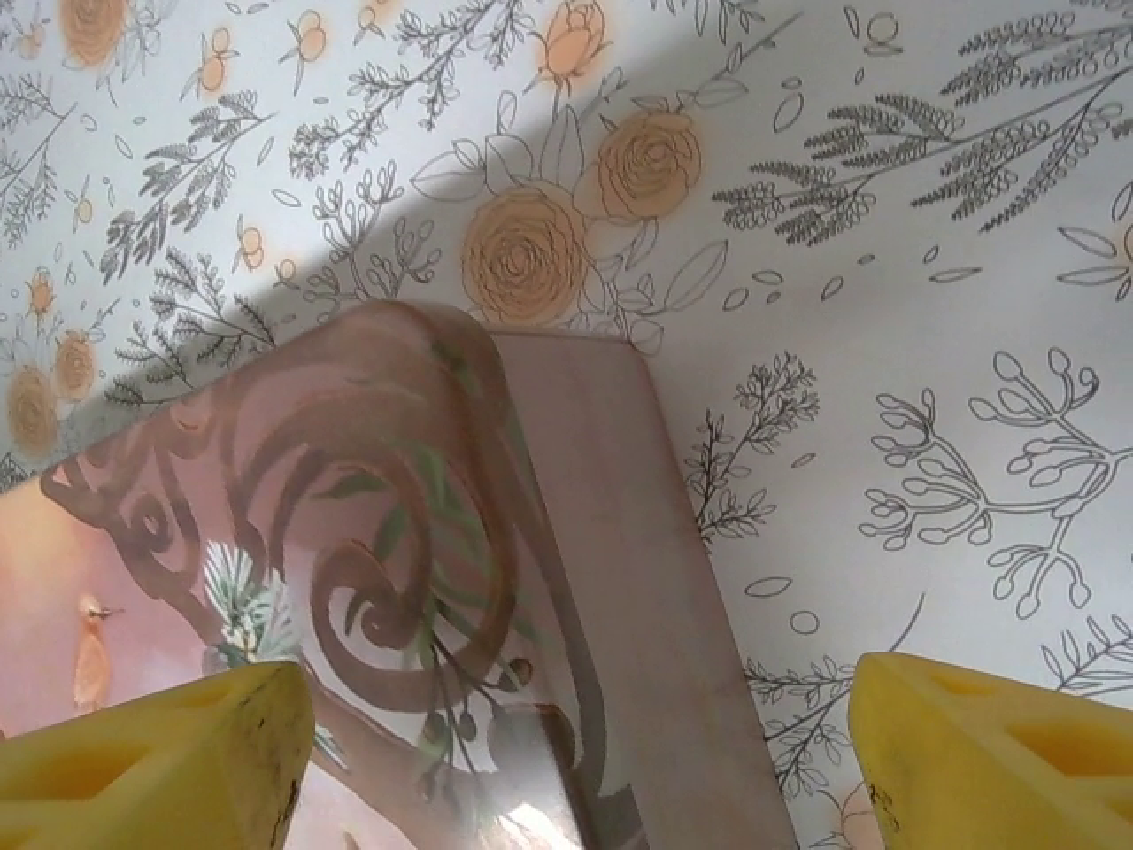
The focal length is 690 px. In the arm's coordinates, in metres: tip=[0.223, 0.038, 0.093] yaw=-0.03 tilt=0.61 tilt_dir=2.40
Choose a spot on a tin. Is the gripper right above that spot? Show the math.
Tin: at (356, 533)
Going straight down, the gripper lands at: (598, 672)
Error right in the image: about -0.037 m
Error up in the image: about 0.019 m
Image right, in the arm's axes = (cos(yaw), sin(yaw)) = (cos(-0.03), sin(-0.03)) = (1.000, -0.030)
Image up, in the arm's axes = (-sin(yaw), cos(yaw)) = (0.030, 1.000)
Move = error right * image right + error up * image up = -0.037 * (1.000, -0.030) + 0.019 * (0.030, 1.000) = (-0.036, 0.020) m
New position = tip + move = (0.223, 0.038) + (-0.036, 0.020) = (0.187, 0.058) m
Length of the move = sqrt((-0.036)^2 + 0.020^2) = 0.041 m
Lined up (within 0.02 m)? 0.041 >= 0.02, so no
